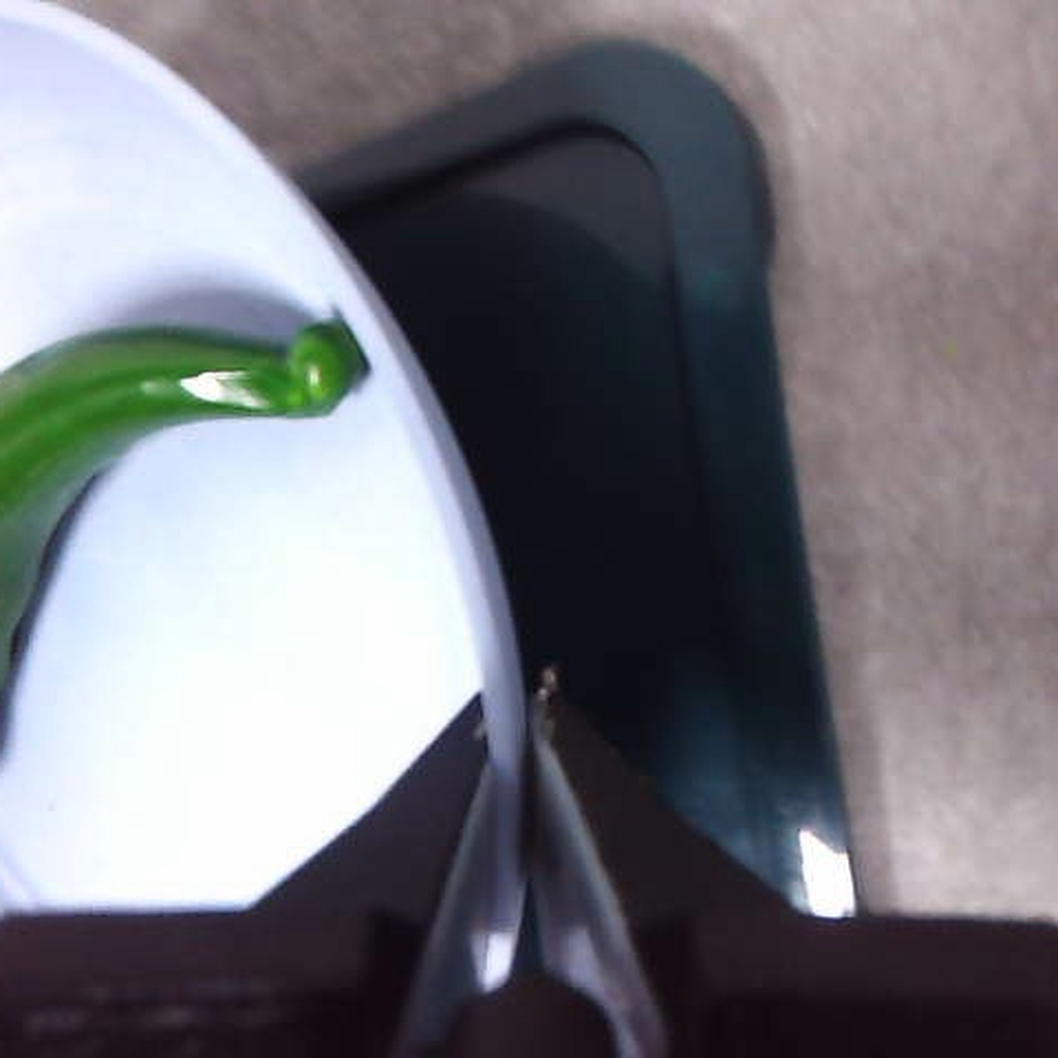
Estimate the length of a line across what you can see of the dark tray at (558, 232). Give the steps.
Real size ~ 12.0 cm
Edges: (497, 92), (843, 850)
Size in pixels = sqrt((843 - 497)**2 + (850 - 92)**2) = 833 px
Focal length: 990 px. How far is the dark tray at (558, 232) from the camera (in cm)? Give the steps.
Depth = focal length * real size / size in pixels = 990 * 12.0 / 833 = 14.3 cm
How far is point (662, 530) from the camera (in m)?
0.146
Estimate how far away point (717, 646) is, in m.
0.143
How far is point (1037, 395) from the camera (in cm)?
12.4
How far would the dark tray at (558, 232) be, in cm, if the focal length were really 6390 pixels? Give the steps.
Depth = focal length * real size / size in pixels = 6390 * 12.0 / 833 = 92.1 cm
